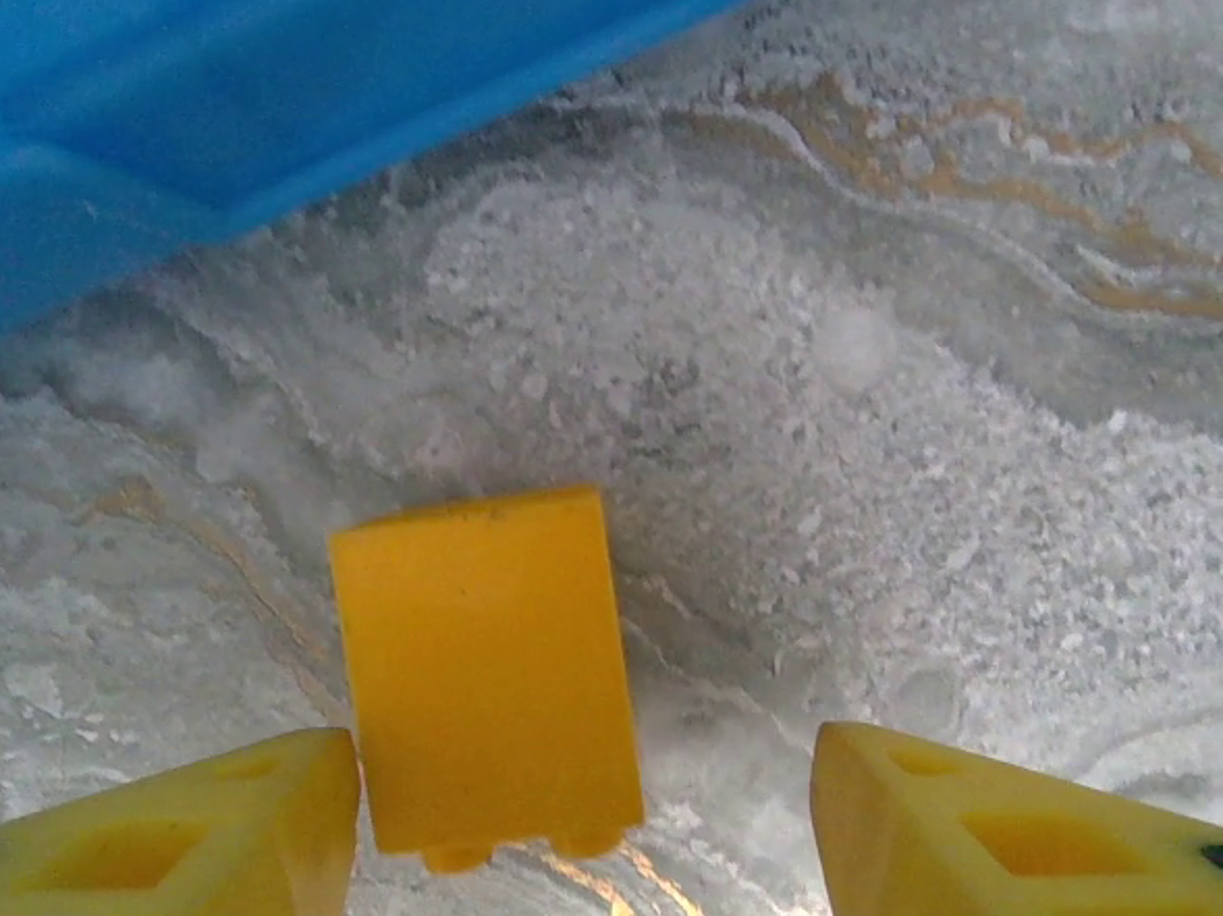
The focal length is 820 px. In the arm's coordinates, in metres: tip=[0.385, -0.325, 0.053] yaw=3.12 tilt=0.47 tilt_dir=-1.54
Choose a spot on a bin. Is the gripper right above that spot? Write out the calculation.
Bin: pixel (206, 111)
Where the gripper would land: (580, 771)
Gap right in the picture ≈ -0.036 m
Gap up in the picture ≈ 0.069 m
Picture right, in the arm's axes = (cos(yaw), sin(yaw)) = (cos(3.12), sin(3.12)) = (-1.000, 0.022)
Picture up, in the arm's axes = (-sin(yaw), cos(yaw)) = (-0.022, -1.000)
Move = gap right × picture right + gap up × picture up = -0.036 × (-1.000, 0.022) + 0.069 × (-0.022, -1.000) = (0.034, -0.070) m
Target = tip + move = (0.385, -0.325) + (0.034, -0.070) = (0.419, -0.395) m
Length of the move = √(0.034² + (-0.070)²) = 0.078 m
Lined up (within 0.02 m)? 0.078 ≥ 0.02, so no
